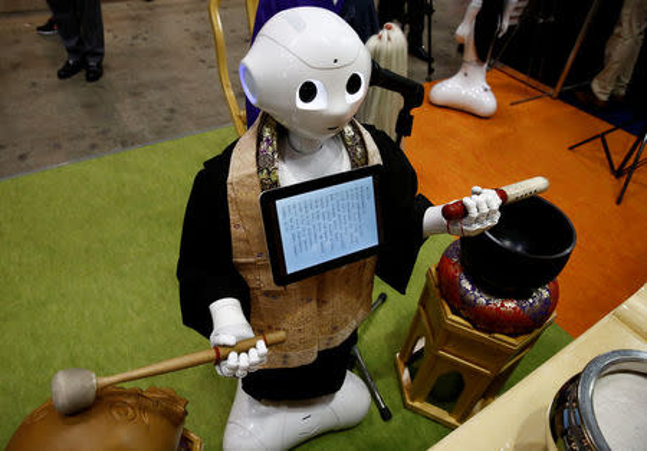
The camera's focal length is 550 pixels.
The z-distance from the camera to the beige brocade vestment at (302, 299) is 125.1 centimetres.
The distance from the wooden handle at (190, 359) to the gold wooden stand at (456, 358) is 91.5 centimetres.
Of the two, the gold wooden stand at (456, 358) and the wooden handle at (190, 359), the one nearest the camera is the wooden handle.
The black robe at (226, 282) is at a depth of 121.0 centimetres.
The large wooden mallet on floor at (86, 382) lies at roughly 92.7 centimetres from the camera.
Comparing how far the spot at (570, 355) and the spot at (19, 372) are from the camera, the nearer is the spot at (570, 355).
